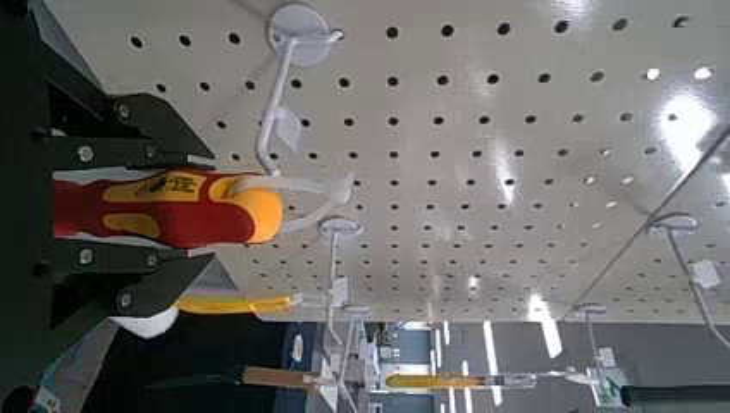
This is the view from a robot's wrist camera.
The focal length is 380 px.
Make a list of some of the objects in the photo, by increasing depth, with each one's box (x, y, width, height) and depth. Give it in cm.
1. white metal pegboard hook: [255, 3, 89, 173]; 19.8 cm
2. white pegboard: [50, 0, 680, 322]; 25.9 cm
3. yellow handled tool: [176, 296, 118, 19]; 29.4 cm
4. white metal pegboard hook: [646, 212, 84, 137]; 30.9 cm
5. white metal pegboard hook: [320, 217, 43, 131]; 33.2 cm
6. white metal pegboard hook: [573, 303, 33, 82]; 44.6 cm

